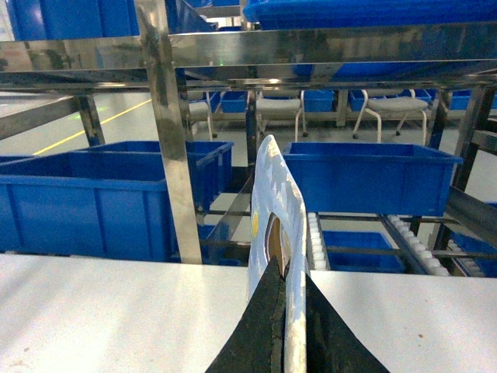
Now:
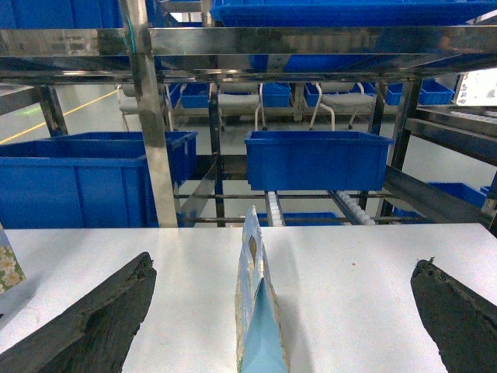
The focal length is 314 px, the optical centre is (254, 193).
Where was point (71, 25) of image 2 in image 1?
[100, 34]
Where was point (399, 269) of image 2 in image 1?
[487, 349]
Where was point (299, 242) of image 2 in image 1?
[348, 296]
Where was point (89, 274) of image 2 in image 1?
[96, 323]
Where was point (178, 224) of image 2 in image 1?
[203, 259]
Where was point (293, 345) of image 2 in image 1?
out of view
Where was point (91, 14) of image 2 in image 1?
[119, 21]
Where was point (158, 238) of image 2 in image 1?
[178, 277]
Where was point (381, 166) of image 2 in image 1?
[444, 189]
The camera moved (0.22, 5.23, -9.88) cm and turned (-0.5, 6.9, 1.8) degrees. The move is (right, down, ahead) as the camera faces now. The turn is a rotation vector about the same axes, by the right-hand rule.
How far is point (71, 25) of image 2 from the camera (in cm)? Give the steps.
In image 1: (100, 34)
Lens distortion: small
With the camera's turn undone = (100, 34) rotated by (0.5, -6.9, -1.8) degrees = (43, 25)
Disparity in x = 43 - 71 = -28 px
Pixels from centre = 43 - 254 = -211 px
Depth = (focal length * move right - pixels from centre * move ahead) / disparity = (314 * 0.22 - (-211) * (-9.88)) / (-28) = (69.08 - 2084.68) / (-28) = -2015.6 / (-28) = 72.0 cm
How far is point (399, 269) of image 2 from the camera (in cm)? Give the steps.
In image 1: (487, 349)
Lens distortion: small
With the camera's turn undone = (487, 349) rotated by (0.5, -6.9, -1.8) degrees = (436, 328)
Disparity in y = 328 - 269 = 59 px
Pixels from centre = 328 - 193 = 135 px
Depth = (focal length * move down - pixels from centre * move ahead) / disparity = (314 * 5.23 - 135 * (-9.88)) / 59 = (1642.22 - (-1333.8)) / 59 = 2976.02 / 59 = 50.4 cm
